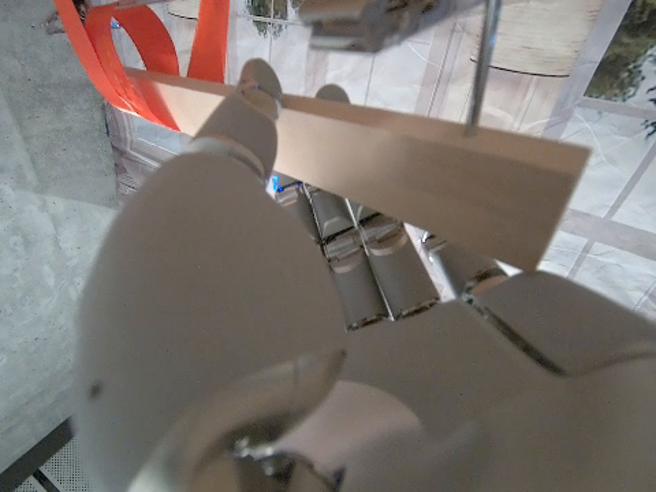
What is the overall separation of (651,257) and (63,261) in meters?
1.320

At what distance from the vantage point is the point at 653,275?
16.11 inches

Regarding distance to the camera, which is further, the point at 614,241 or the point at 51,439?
the point at 51,439

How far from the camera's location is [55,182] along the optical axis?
0.812 meters

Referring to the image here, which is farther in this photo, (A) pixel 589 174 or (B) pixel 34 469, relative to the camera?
(B) pixel 34 469

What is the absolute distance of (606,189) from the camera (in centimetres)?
40.0

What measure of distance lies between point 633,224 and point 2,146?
1.206m

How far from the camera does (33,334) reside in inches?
34.86

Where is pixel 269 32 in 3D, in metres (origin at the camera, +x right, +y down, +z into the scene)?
(-0.101, -0.336, 0.526)

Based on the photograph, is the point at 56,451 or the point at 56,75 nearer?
the point at 56,75

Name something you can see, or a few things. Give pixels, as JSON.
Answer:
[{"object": "pale wooden bar", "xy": [402, 156]}, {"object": "metal hook", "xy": [481, 62]}]

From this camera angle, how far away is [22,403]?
0.921 m

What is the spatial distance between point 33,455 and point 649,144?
1713mm

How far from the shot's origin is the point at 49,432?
104.3 cm

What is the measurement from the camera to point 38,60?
0.705 metres

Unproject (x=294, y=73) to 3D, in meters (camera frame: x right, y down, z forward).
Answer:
(-0.059, -0.275, 0.532)

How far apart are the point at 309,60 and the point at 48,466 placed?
1.441 m

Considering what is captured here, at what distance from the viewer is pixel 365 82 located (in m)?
0.484
